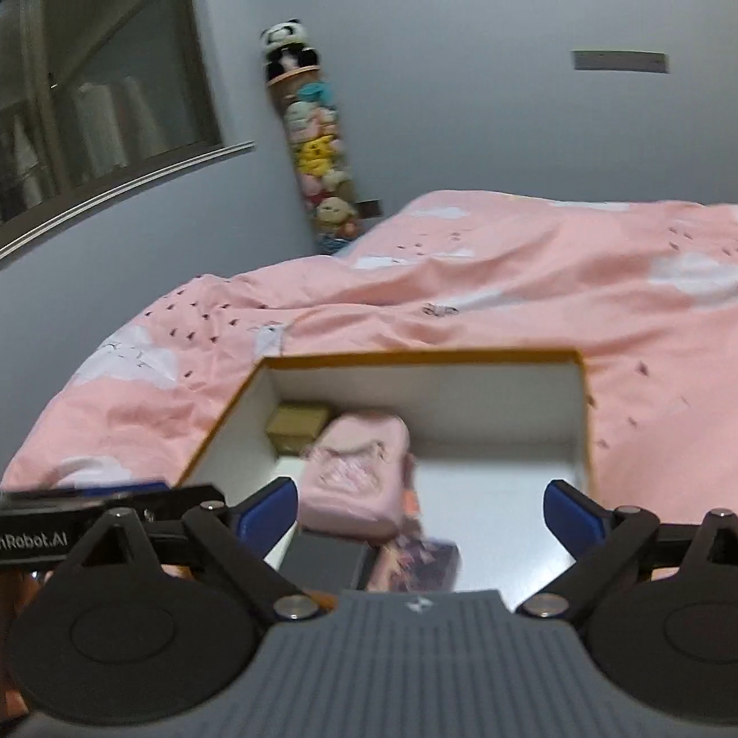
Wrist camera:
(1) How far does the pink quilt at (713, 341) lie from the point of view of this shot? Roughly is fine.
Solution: 45 centimetres
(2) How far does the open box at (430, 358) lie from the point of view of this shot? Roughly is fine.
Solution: 35 centimetres
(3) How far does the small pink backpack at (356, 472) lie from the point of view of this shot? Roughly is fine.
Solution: 34 centimetres
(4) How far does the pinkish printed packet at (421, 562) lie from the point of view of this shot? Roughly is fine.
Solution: 31 centimetres
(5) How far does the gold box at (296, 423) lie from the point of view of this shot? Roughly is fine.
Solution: 40 centimetres
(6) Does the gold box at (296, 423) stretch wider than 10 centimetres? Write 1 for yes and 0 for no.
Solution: 0
